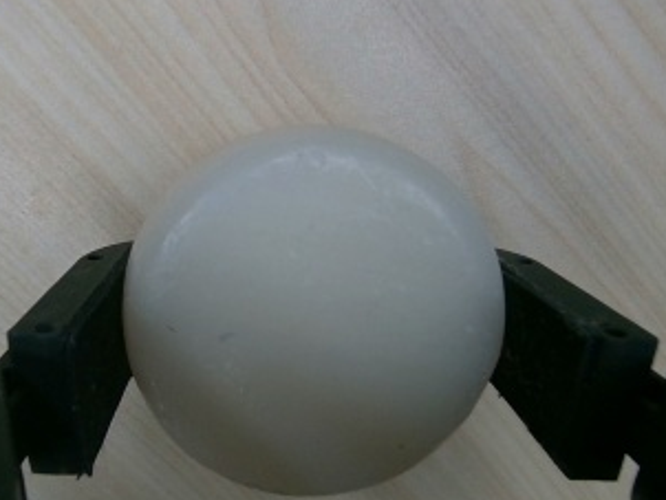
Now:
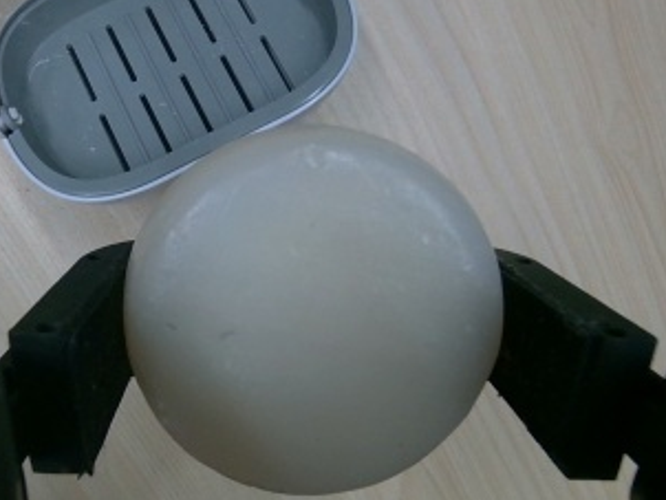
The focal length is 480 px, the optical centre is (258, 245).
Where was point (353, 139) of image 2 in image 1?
moved
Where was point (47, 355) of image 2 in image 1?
on the gripper
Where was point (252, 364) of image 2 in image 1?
moved
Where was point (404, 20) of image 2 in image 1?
out of view
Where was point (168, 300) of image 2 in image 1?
moved
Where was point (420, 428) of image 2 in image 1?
moved
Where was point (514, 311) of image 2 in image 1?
on the gripper
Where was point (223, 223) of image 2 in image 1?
moved
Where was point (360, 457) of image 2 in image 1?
moved
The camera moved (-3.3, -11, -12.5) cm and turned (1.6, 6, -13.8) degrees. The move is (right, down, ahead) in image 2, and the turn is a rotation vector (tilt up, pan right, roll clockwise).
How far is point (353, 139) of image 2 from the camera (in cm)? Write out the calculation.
Match in image 1: it moved, so can't triangulate
Depth by eye ≈ 7.8 cm
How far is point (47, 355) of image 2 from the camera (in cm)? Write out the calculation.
Match in image 1: it moves with the camera, so can't triangulate
Depth by eye ≈ 6.6 cm
